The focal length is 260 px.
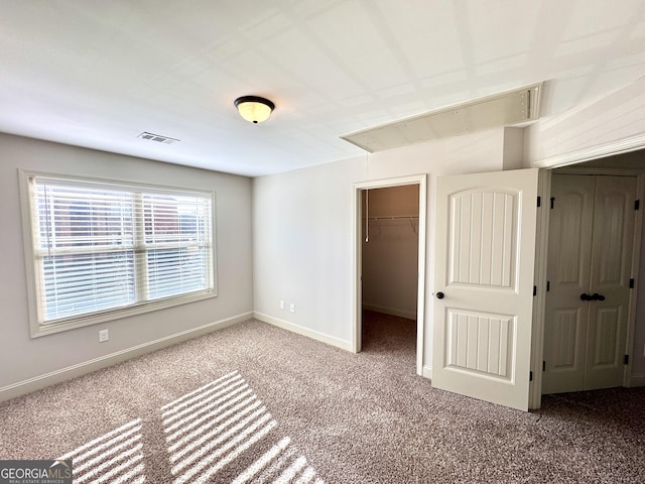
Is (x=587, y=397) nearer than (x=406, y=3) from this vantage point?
No

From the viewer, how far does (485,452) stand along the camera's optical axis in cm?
180

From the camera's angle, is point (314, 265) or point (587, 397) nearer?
point (587, 397)

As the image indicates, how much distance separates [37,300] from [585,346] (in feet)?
17.2

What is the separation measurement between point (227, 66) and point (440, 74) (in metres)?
1.18

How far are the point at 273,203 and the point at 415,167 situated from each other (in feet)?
7.41

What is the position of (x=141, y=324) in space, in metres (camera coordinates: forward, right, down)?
(3.28, -2.25, 1.02)

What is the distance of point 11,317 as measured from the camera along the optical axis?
95.3 inches

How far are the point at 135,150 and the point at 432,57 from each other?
3062mm

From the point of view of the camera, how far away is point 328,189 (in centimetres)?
350

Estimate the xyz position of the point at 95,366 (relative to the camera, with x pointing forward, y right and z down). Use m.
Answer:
(2.89, -2.49, 1.36)

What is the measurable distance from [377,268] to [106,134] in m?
4.33

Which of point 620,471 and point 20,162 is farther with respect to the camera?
point 20,162

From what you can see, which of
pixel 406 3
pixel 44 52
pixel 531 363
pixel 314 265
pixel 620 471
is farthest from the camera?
pixel 314 265

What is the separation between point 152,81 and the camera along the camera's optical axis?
1.56 metres

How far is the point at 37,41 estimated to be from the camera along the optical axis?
1210 mm

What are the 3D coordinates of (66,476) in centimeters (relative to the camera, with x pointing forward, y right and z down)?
(165, -160, 147)

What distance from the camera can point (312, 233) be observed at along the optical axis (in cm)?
372

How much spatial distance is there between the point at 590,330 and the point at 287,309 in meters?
3.45

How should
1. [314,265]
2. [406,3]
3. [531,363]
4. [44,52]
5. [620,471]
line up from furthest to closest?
[314,265] > [531,363] > [620,471] > [44,52] > [406,3]

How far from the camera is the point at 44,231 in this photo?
2.59 metres

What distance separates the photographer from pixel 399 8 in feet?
3.47

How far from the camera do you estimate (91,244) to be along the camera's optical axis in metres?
2.88
